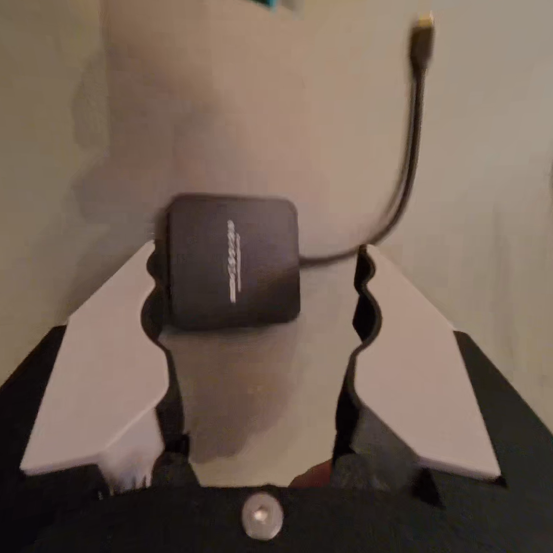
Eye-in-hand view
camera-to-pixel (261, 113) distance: 17.8 cm
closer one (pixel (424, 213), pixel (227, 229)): pixel (227, 229)
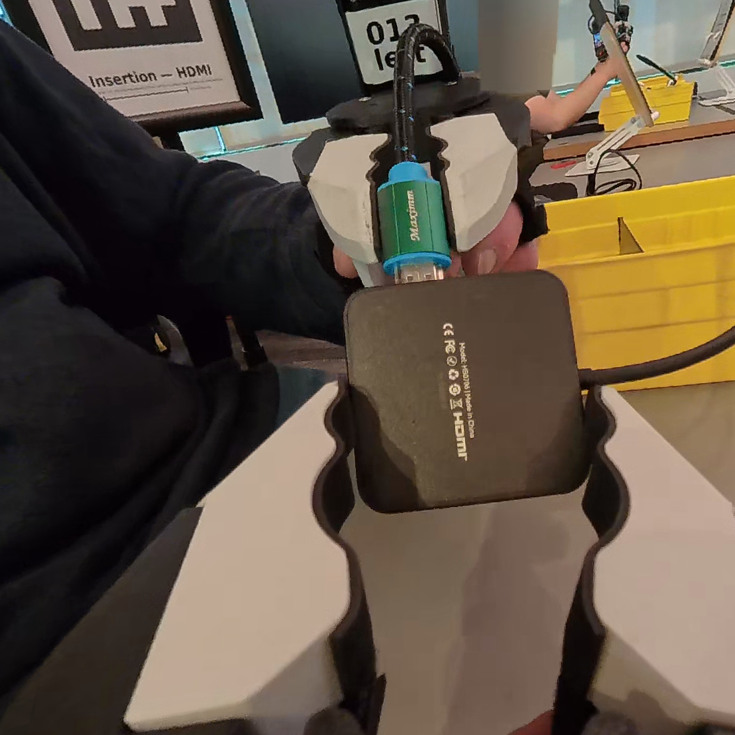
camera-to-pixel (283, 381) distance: 48.9 cm
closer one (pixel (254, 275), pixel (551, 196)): pixel (254, 275)
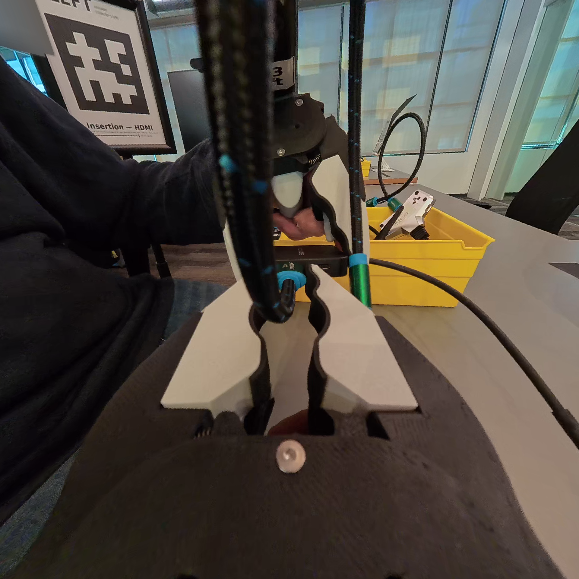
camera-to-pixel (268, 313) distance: 7.4 cm
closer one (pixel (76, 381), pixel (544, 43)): pixel (76, 381)
